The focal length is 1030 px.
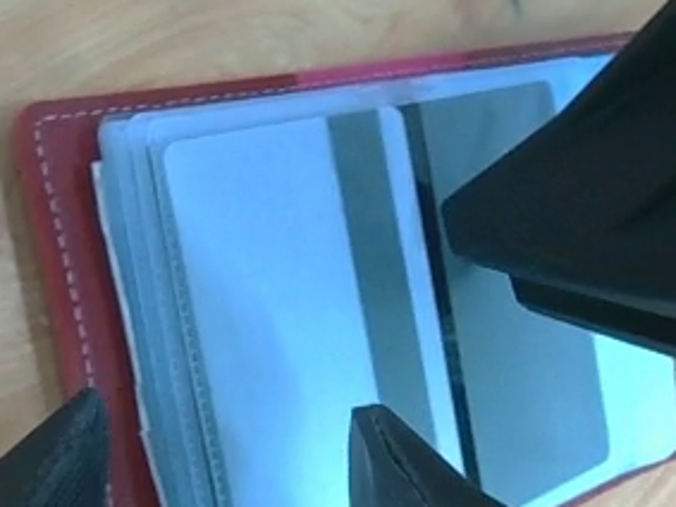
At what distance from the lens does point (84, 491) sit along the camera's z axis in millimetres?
118

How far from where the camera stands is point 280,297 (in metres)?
0.18

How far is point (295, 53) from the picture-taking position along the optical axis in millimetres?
201

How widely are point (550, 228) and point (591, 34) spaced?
0.324ft

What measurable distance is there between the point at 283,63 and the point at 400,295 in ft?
0.16

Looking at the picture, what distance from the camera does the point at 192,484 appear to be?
0.17 m

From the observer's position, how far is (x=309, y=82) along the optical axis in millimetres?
195

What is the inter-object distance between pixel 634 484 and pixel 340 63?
0.13 metres

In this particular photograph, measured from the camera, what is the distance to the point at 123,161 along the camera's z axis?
16.4 centimetres

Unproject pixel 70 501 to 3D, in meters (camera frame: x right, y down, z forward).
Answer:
(-0.029, 0.027, 0.108)

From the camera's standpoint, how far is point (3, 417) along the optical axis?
16.4cm

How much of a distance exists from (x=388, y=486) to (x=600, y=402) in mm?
131

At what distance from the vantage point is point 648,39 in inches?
6.37

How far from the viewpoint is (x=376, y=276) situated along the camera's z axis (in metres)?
0.19

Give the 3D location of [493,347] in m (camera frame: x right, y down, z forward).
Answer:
(0.031, 0.019, 0.213)

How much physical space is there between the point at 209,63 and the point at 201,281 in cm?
4.4

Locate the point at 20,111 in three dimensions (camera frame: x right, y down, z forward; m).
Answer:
(-0.052, -0.023, 0.165)

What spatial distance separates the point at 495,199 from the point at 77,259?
0.234 ft
